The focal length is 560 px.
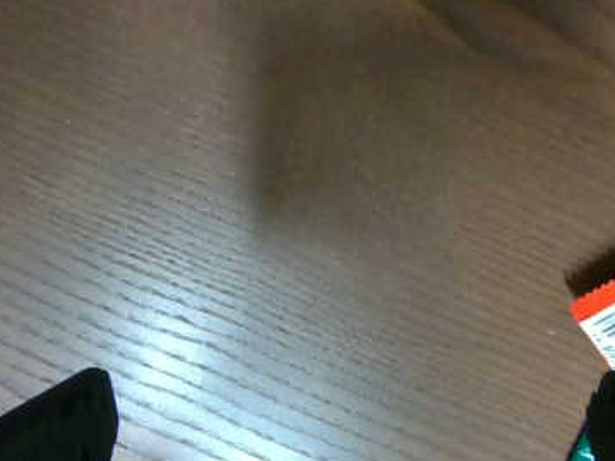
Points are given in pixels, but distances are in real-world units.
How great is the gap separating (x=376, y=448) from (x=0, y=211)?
15.8 centimetres

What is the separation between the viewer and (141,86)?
192mm

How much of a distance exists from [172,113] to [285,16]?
51mm

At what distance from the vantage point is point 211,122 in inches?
7.60

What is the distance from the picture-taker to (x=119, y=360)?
0.206 m

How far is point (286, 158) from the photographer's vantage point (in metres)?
0.195

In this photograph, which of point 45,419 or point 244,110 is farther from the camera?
point 244,110

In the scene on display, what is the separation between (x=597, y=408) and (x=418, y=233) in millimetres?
111

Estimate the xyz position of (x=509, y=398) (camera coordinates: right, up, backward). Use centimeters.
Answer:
(7.6, -6.3, -20.6)

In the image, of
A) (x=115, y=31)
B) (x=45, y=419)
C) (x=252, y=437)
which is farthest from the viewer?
(x=252, y=437)

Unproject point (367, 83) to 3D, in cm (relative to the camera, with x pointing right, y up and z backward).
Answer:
(2.1, 5.1, -19.0)

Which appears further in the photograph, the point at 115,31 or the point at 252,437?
the point at 252,437

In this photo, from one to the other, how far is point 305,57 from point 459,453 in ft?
0.512

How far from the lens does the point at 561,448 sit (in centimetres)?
20.9

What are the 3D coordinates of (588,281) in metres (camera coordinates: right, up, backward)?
(0.104, -0.019, -0.199)

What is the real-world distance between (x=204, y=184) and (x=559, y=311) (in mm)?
137

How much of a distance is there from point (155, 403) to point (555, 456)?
0.152 meters

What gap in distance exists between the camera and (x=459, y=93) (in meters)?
0.190

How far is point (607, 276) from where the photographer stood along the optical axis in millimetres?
199

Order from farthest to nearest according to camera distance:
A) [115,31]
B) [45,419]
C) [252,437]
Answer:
[252,437] > [115,31] > [45,419]

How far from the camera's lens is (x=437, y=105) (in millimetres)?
191

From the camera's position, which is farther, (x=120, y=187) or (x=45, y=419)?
(x=120, y=187)

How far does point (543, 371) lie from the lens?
204 mm
